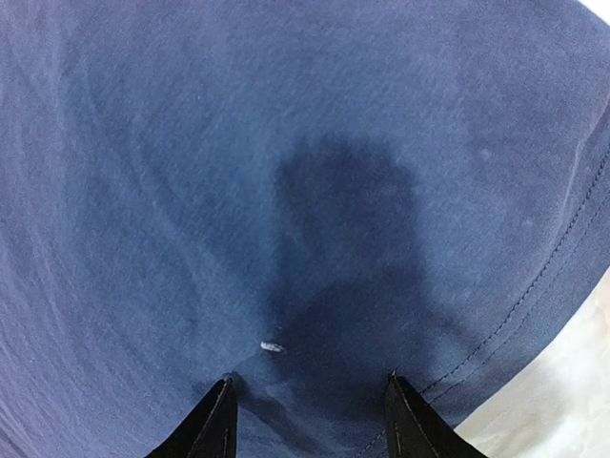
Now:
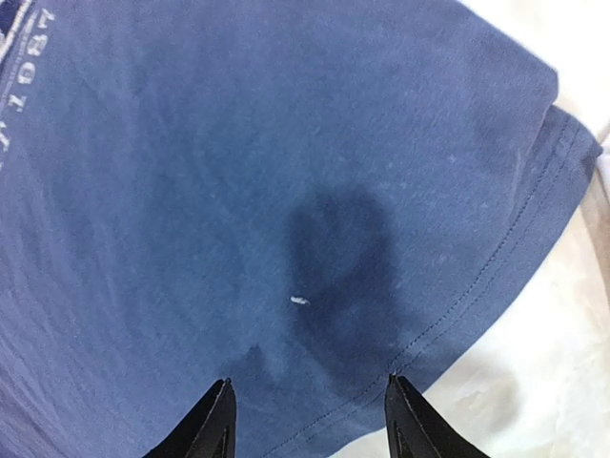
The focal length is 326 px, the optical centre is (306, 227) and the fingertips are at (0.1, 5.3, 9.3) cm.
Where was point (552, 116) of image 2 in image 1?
out of view
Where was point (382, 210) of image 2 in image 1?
[386, 226]
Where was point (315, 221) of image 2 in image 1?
[290, 242]
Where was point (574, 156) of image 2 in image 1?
out of view
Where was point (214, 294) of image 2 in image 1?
[167, 329]
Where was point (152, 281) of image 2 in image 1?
[95, 309]
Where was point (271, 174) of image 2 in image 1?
[229, 174]
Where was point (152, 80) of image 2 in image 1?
[84, 56]
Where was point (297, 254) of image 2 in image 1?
[268, 285]
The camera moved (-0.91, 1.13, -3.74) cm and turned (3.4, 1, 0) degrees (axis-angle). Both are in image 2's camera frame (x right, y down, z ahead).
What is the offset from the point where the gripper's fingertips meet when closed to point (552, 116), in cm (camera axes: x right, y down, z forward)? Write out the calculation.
In image 1: out of view, so can't triangulate
Estimated depth ≈ 11.2 cm
Right of the camera ≈ 11.1 cm
Down from the camera ≈ -5.0 cm
From the fingertips = (right, down, depth) − fingertips = (11.1, -5.0, 11.2) − (0.1, 5.3, 9.3) = (11.0, -10.3, 1.9) cm
Is that point where the fingertips would close? no
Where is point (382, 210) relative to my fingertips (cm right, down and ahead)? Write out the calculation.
In image 1: (386, 226)
Lens distortion: small
Corrected for the turn = (386, 226) rotated by (-3.4, -1, 0) degrees = (380, 245)
Shift in y = 245 − 210 = 35 px
Pixels from centre = 245 − 227 = 18 px
Depth = (focal length × move down − pixels from centre × move ahead) / shift = (326 × 1.13 − 18 × (-3.74)) / 35 = (368.38 − (-67.32)) / 35 = 435.7 / 35 = 12.4 cm
Right of the camera = (x − centre x) × depth / focal length = (382 − 306) × 12.4 / 326 = 2.9 cm
Down from the camera = (y − centre y) × depth / focal length = (210 − 227) × 12.4 / 326 = -0.6 cm
From the fingertips = (right, down, depth) − fingertips = (2.9, -0.6, 12.4) − (0.1, 5.3, 9.3) = (2.8, -5.9, 3.1) cm
Is that point where the fingertips would close? no
